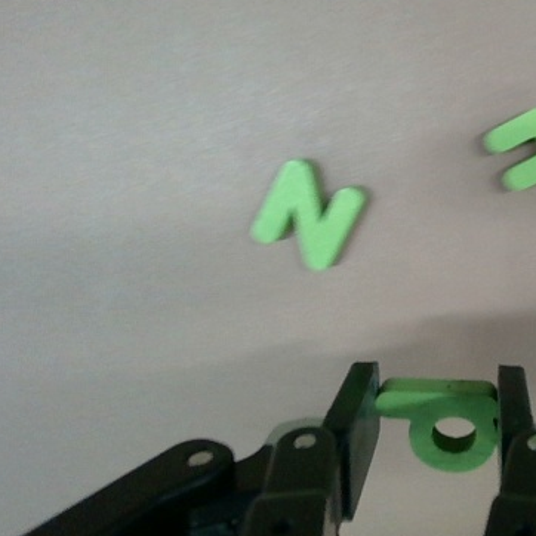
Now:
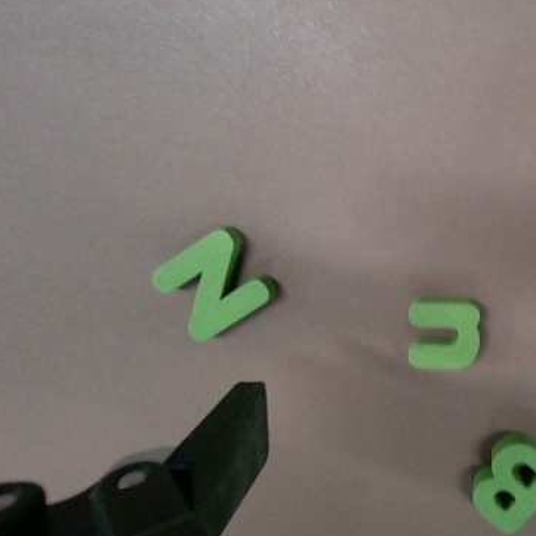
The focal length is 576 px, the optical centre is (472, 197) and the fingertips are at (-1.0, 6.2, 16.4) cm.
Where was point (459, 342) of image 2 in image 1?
out of view
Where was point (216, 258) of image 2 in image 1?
[298, 186]
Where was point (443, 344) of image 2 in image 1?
[534, 155]
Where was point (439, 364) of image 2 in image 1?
out of view
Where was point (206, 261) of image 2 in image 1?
[290, 194]
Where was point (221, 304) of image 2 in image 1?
[324, 224]
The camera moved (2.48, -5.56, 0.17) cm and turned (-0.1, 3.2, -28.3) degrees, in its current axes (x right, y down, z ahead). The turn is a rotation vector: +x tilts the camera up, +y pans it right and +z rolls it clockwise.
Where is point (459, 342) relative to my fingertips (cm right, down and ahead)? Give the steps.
In image 1: out of view, so can't triangulate
Depth ≈ 19.4 cm
Right of the camera = (x - centre x) * depth / focal length = (459 - 472) * 19.4 / 576 = -0.4 cm
Down from the camera = (y - centre y) * depth / focal length = (342 - 197) * 19.4 / 576 = 4.9 cm
From the fingertips = (right, down, depth) - fingertips = (-0.4, 4.9, 19.4) - (-1.0, 6.2, 16.4) = (0.6, -1.3, 3.0) cm
Between the fingers? no
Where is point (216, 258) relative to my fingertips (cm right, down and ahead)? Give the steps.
In image 1: (298, 186)
Lens distortion: small
Without the rotation = (298, 186) rotated by (0.1, -3.2, 28.3) degrees = (290, 94)
Shift in y = 94 - 258 = -164 px
Pixels from centre = 94 - 197 = -103 px
Depth = (focal length * move down - pixels from centre * move ahead) / shift = (576 * (-5.56) - (-103) * 0.17) / (-164) = (-3202.56 - (-17.51)) / (-164) = -3185.05 / (-164) = 19.4 cm
Right of the camera = (x - centre x) * depth / focal length = (216 - 472) * 19.4 / 576 = -8.6 cm
Down from the camera = (y - centre y) * depth / focal length = (258 - 197) * 19.4 / 576 = 2.1 cm
From the fingertips = (right, down, depth) - fingertips = (-8.6, 2.1, 19.4) - (-1.0, 6.2, 16.4) = (-7.6, -4.1, 3.0) cm
Between the fingers? no
